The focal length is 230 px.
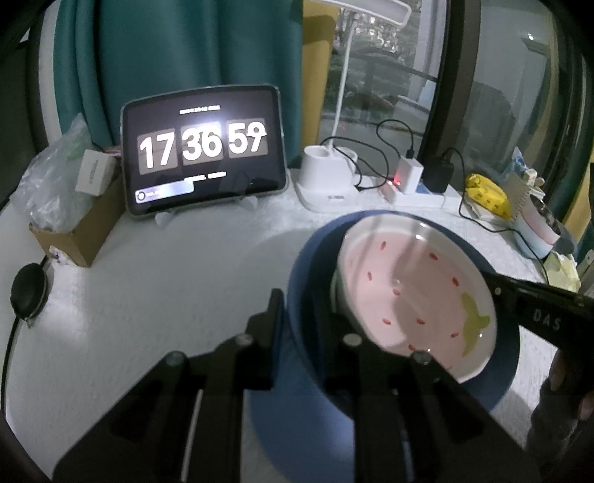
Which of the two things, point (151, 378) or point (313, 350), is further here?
point (313, 350)

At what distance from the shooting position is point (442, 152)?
47.2cm

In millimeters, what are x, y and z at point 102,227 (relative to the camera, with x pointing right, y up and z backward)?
(-271, 18, -235)

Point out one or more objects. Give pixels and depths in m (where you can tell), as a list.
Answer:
- pink strawberry-patterned bowl [412,294]: 0.161 m
- plastic bag [67,207]
- larger dark blue bowl [308,282]: 0.118 m
- tablet clock [204,148]: 0.289 m

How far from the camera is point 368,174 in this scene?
451 mm

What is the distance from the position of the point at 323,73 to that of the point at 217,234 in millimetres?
293

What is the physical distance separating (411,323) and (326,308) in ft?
0.314

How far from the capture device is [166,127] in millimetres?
259

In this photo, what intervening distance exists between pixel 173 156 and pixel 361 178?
33.0 cm

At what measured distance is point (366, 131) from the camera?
50.6 centimetres

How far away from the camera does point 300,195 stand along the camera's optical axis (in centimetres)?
35.8

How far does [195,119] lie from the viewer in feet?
0.893

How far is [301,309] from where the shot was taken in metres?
0.104

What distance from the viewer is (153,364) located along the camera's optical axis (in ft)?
0.505

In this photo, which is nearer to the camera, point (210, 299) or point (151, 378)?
point (151, 378)

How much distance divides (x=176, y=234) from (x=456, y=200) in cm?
51.4

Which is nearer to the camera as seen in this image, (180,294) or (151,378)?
(151,378)

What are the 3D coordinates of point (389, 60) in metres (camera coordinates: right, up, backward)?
(0.219, 0.413, -0.370)
